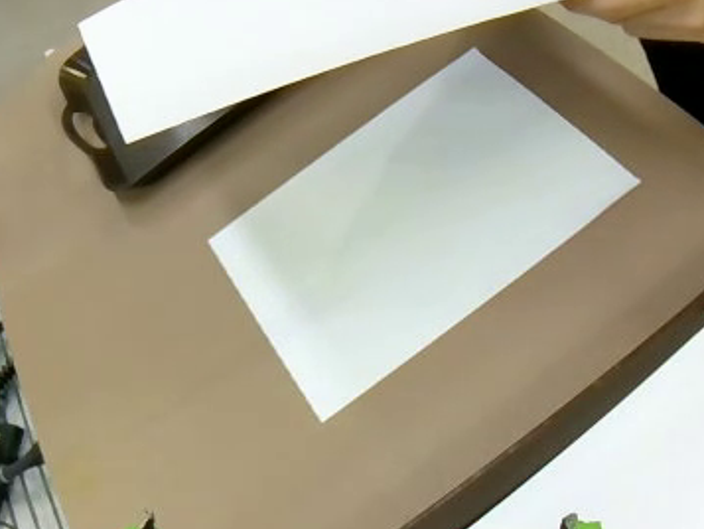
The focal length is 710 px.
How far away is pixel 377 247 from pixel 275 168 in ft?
0.461

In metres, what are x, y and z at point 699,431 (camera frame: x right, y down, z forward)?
(0.216, 0.100, 0.399)

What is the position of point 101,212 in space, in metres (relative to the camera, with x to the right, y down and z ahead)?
(-0.252, -0.055, 0.689)

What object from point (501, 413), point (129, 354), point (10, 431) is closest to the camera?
point (501, 413)

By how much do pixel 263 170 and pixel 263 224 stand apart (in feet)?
0.196

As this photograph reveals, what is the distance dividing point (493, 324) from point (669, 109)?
0.774 ft

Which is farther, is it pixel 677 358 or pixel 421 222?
pixel 421 222

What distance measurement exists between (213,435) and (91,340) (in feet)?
0.556

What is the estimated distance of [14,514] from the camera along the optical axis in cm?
71.0

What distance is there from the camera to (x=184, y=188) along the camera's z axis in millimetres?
664

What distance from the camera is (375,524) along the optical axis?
0.444 meters

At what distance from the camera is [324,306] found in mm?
543

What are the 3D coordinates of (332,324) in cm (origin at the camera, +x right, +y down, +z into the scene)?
(-1.5, 4.5, 53.3)

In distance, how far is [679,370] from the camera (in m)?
0.422

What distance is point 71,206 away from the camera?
2.334 feet

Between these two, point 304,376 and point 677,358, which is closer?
point 677,358

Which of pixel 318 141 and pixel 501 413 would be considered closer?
pixel 501 413

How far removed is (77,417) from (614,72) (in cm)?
54.5

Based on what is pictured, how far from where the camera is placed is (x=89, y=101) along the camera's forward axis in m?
0.789

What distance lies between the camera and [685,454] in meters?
0.396

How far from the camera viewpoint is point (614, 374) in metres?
0.416

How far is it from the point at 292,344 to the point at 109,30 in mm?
267

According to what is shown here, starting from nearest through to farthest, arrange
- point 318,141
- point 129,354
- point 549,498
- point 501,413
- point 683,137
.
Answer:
1. point 549,498
2. point 501,413
3. point 683,137
4. point 129,354
5. point 318,141
